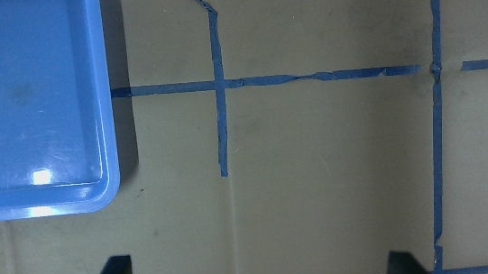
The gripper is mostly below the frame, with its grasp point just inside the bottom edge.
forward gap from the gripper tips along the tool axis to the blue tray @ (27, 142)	28.5 cm
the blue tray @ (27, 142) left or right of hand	left
